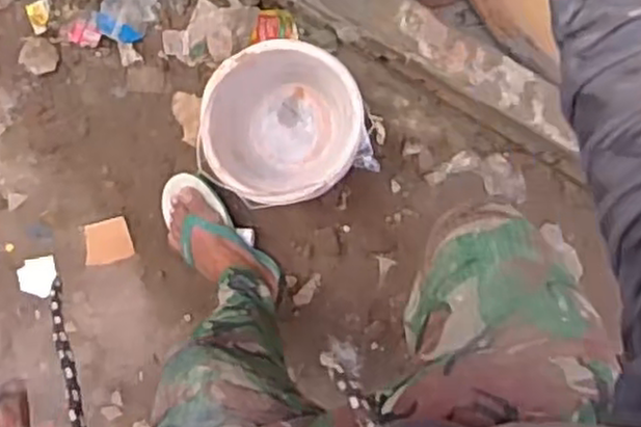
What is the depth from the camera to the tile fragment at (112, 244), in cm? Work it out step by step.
Edge pixels: (84, 242), (133, 242)
Actual size across the line of sight ≈ 8.9 cm
Size in pixels = 133 - 84 = 49 px
Focal length ≈ 750 px
Distance from the camera = focal length · actual size / size in pixels = 750 · 8.9 / 49 = 136.2 cm
